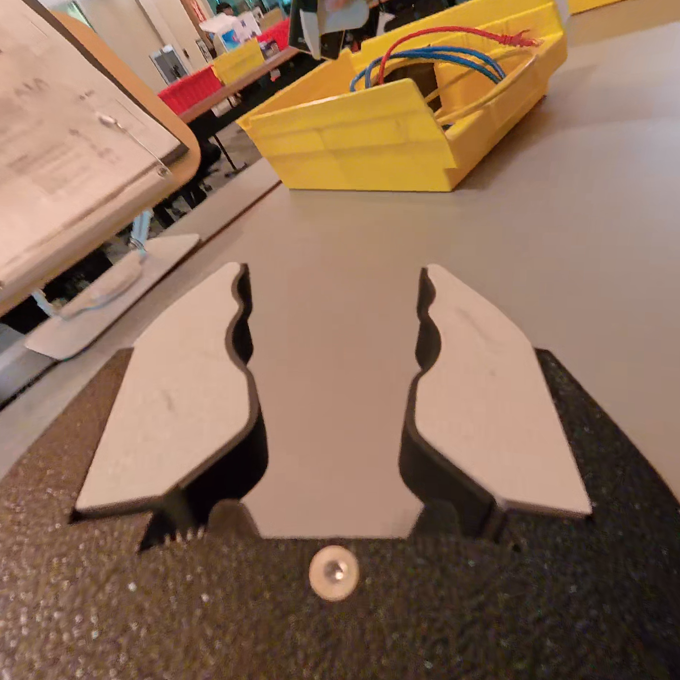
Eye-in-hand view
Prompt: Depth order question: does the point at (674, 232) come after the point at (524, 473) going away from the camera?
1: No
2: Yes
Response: 2

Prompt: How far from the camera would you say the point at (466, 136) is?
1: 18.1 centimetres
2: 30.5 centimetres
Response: 2

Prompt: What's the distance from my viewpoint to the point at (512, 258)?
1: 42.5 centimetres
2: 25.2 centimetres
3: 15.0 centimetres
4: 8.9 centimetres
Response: 2

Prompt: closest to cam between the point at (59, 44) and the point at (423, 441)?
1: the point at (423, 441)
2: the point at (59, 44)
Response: 1

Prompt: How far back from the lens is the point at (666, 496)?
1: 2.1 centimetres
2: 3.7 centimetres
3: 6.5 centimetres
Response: 3

